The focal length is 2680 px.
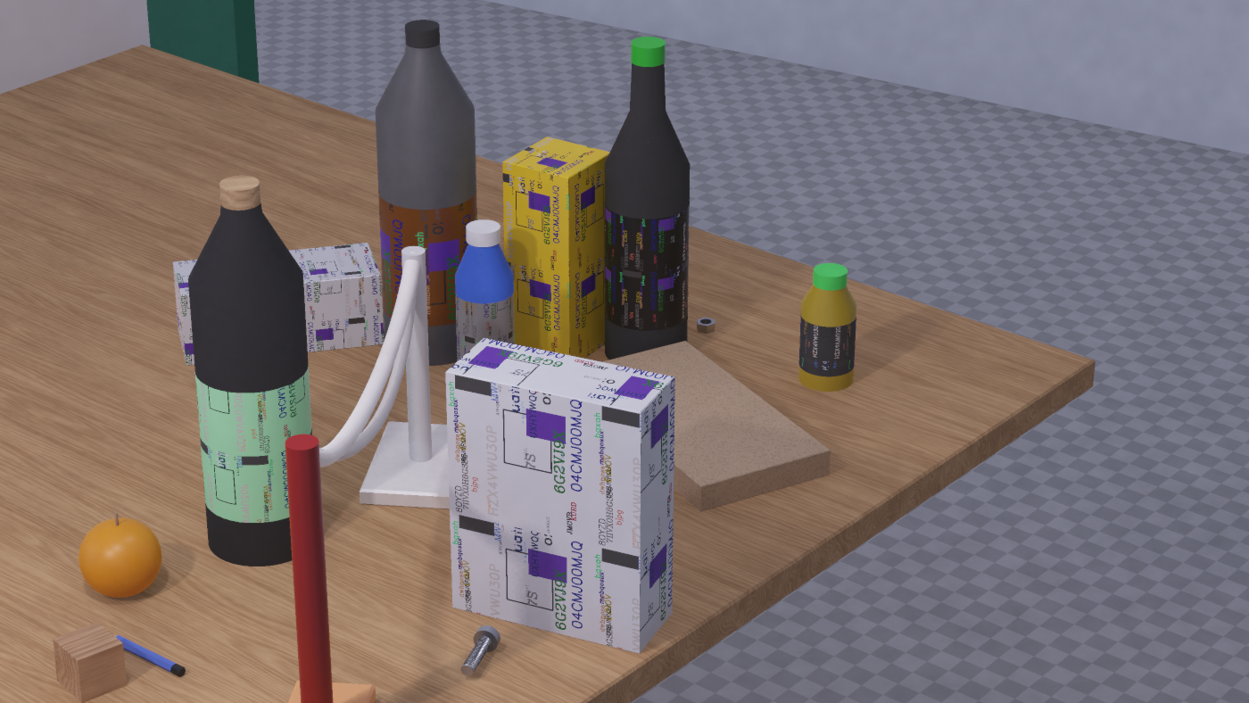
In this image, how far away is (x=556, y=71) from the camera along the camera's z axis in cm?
536.7

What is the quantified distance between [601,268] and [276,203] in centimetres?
48.1

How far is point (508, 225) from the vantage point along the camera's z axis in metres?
2.405

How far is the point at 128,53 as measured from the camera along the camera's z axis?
316.4 centimetres

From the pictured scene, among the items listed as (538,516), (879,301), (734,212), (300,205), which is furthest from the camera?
(734,212)

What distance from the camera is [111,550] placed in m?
2.046

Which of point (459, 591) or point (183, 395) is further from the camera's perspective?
point (183, 395)

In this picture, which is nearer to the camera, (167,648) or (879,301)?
(167,648)

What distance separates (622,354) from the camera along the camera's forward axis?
243.0cm

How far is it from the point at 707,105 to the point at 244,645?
10.795 feet

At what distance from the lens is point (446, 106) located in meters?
2.340

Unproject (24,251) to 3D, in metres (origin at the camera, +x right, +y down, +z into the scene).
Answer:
(-0.596, -0.100, 2.660)

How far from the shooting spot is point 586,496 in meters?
1.969

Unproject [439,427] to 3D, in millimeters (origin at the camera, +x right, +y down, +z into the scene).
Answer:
(-159, 66, 2299)

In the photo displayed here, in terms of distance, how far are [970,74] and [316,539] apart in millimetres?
3580

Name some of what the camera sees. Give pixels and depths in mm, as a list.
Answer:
- box (561, 492): 1977 mm
- bottle (646, 218): 2362 mm

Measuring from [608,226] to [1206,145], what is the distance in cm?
287.2

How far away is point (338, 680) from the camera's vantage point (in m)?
1.977
